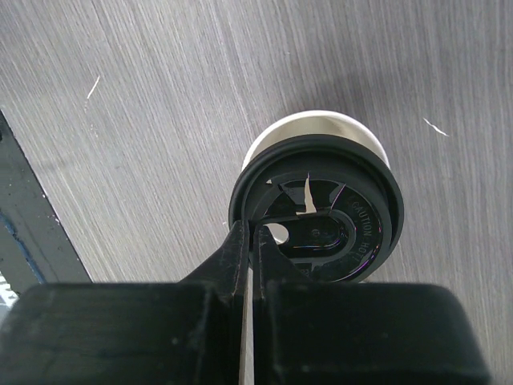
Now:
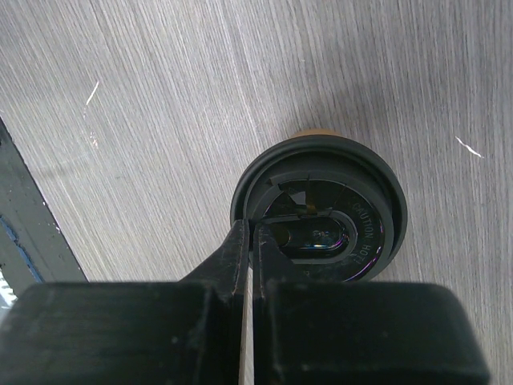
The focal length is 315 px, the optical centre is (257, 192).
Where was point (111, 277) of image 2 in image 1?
[110, 268]
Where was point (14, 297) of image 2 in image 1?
[12, 293]
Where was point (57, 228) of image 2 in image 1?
[56, 219]
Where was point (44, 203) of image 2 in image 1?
[44, 195]
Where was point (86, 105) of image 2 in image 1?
[87, 99]
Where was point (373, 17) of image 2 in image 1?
[347, 14]
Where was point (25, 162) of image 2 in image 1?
[25, 155]
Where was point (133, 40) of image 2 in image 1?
[132, 37]
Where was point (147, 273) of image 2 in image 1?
[146, 261]
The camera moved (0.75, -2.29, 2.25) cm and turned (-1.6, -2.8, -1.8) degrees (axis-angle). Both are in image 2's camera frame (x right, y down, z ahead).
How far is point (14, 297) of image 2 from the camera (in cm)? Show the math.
In image 1: (12, 293)
Lens distortion: small
With the camera's turn undone = (12, 293) rotated by (1.6, 2.8, 1.8) degrees = (35, 273)
Disparity in y = 273 − 297 = -24 px
Pixels from centre = 273 − 192 = 81 px
Depth = (focal length × move down − pixels from centre × move ahead) ÷ disparity = (315 × (-2.29) − 81 × 2.25) ÷ (-24) = (-721.35 − 182.25) ÷ (-24) = -903.6 ÷ (-24) = 37.6 cm
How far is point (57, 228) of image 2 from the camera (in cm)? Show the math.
In image 1: (56, 219)
Lens distortion: small
With the camera's turn undone = (56, 219) rotated by (1.6, 2.8, 1.8) degrees = (77, 204)
Disparity in y = 204 − 228 = -24 px
Pixels from centre = 204 − 192 = 12 px
Depth = (focal length × move down − pixels from centre × move ahead) ÷ disparity = (315 × (-2.29) − 12 × 2.25) ÷ (-24) = (-721.35 − 27) ÷ (-24) = -748.35 ÷ (-24) = 31.2 cm
